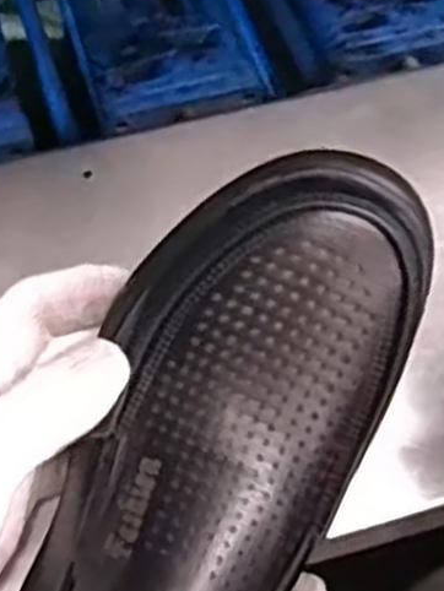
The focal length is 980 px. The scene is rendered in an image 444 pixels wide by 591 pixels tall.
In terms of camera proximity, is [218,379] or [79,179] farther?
[79,179]

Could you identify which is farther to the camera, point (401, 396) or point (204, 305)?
point (401, 396)

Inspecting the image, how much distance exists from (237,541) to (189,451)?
1.20 inches

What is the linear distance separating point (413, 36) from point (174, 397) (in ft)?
1.197

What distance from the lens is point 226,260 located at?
0.313 m

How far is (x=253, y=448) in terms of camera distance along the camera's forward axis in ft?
1.021

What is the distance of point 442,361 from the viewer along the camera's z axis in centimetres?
48.5

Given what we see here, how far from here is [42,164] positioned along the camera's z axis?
0.509 meters

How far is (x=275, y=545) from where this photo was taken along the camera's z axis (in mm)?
310

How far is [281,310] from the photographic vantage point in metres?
0.310

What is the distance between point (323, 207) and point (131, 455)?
100 millimetres

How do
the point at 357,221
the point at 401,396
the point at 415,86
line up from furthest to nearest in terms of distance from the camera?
1. the point at 415,86
2. the point at 401,396
3. the point at 357,221

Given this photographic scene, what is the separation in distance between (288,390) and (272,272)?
0.037m

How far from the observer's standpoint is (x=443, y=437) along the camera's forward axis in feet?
1.541

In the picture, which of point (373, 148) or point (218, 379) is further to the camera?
point (373, 148)

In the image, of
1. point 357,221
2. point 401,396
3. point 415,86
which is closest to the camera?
point 357,221

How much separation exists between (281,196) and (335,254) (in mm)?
26

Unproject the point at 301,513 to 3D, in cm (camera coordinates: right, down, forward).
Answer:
(2.4, 6.8, 31.4)

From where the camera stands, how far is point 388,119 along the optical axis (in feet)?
1.730

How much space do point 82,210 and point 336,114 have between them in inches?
5.79

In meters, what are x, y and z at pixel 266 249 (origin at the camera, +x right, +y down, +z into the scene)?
(0.014, -0.015, 0.310)

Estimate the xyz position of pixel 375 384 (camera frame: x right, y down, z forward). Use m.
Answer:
(0.047, 0.028, 0.313)

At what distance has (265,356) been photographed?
1.024 ft
